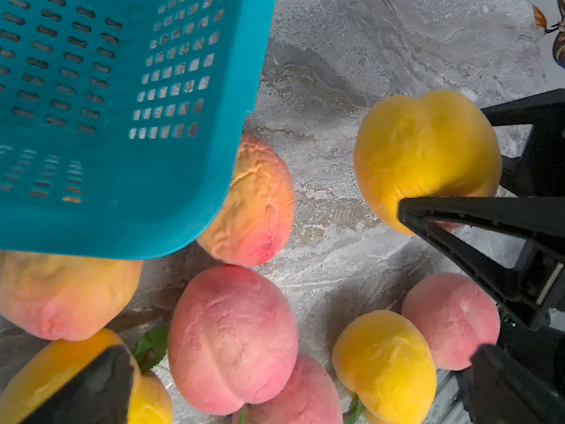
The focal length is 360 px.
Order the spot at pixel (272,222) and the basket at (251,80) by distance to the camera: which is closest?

Should be the basket at (251,80).

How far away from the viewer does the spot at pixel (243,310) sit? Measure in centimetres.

Its depth is about 20.5 cm.

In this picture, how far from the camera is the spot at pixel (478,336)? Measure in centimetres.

Somewhere near 31.2 cm.

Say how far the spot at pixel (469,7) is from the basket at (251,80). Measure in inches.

Roughly 15.0 in.

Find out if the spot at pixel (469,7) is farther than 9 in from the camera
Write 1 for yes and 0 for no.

1

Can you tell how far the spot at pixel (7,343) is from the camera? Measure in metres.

Depth: 0.213 m.

